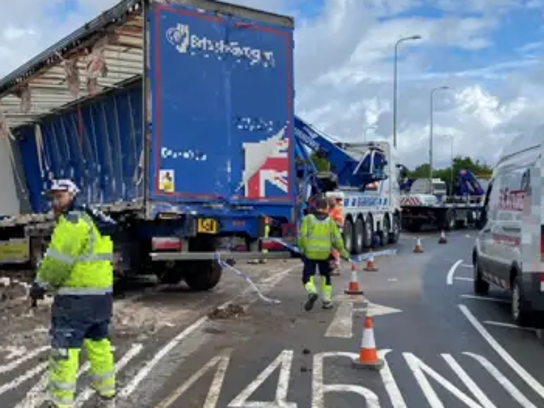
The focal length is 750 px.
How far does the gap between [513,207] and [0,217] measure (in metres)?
9.80

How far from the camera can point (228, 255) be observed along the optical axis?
1037 cm

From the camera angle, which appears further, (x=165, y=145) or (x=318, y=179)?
(x=318, y=179)

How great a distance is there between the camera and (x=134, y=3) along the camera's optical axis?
29.5 feet

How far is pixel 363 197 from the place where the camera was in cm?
2176

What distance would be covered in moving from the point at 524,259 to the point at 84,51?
632 centimetres

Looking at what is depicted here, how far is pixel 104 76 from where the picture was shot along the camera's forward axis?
442 inches

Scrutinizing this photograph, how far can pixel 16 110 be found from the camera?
14065mm

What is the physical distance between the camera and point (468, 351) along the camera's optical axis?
7690 mm

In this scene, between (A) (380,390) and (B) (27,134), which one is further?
(B) (27,134)

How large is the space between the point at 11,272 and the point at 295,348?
314 inches

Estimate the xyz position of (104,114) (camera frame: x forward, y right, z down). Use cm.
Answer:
(1269, -285, -153)

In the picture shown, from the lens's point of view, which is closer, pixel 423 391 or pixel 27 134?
pixel 423 391

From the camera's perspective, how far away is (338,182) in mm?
21242

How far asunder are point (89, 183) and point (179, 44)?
15.9 ft

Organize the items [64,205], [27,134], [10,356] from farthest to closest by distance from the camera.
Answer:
[27,134] > [10,356] > [64,205]

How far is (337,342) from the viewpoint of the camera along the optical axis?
26.5ft

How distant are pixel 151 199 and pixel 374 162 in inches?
556

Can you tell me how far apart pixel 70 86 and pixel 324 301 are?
5339 millimetres

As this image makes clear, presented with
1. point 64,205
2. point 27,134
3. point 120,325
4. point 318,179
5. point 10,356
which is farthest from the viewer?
point 318,179

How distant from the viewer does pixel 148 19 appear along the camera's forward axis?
29.4 feet

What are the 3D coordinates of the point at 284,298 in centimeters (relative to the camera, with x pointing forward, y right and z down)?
(1157, 19, 146)

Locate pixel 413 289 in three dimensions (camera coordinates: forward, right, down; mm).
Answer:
(12923, 2414, 1462)
